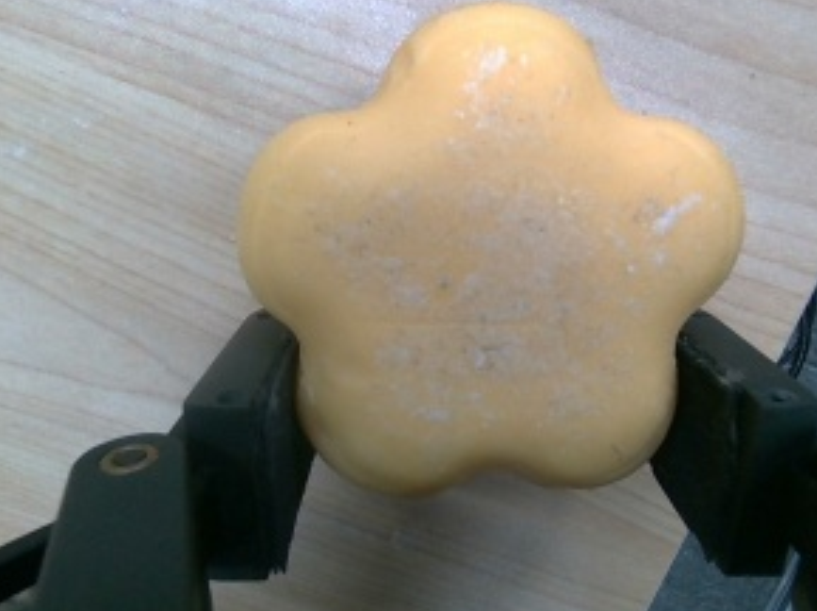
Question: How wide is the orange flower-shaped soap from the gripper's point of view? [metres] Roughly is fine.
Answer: approx. 0.06 m

